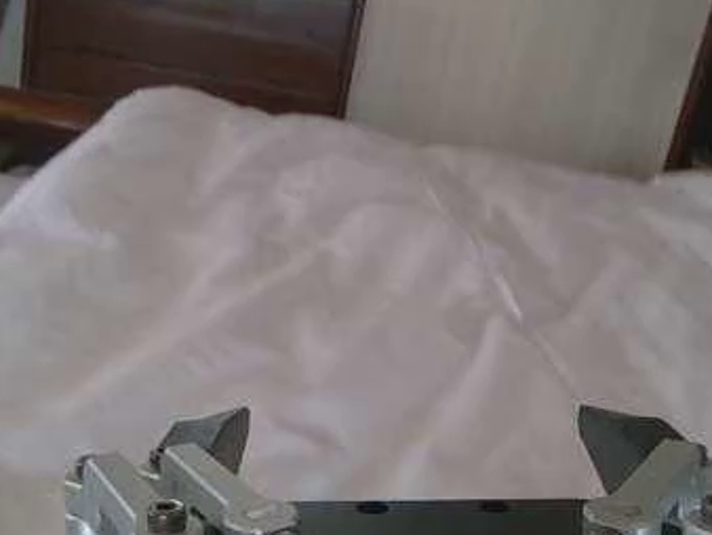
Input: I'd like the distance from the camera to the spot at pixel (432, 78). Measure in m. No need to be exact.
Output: 3.5 m
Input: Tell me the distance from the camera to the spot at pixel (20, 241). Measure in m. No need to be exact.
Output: 0.7 m
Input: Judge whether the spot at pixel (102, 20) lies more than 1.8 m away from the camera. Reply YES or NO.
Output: YES
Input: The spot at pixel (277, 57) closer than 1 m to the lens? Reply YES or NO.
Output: NO
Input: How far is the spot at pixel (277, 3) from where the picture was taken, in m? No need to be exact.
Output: 2.9 m
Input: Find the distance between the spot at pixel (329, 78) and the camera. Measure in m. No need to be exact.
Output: 3.0 m
